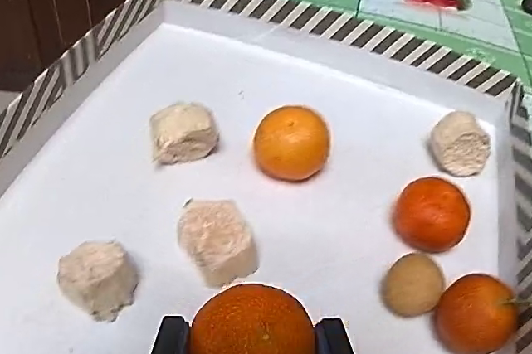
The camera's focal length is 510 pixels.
In real life, the bigger of the brighter orange at x=290, y=144 and the small brown round fruit at x=414, y=283 is the brighter orange.
direction to move the small brown round fruit at x=414, y=283 to reach the brighter orange at x=290, y=144, left or right: left
The way the brighter orange at x=290, y=144 must go, vertically in the frame, to land at the small brown round fruit at x=414, y=283 is down.
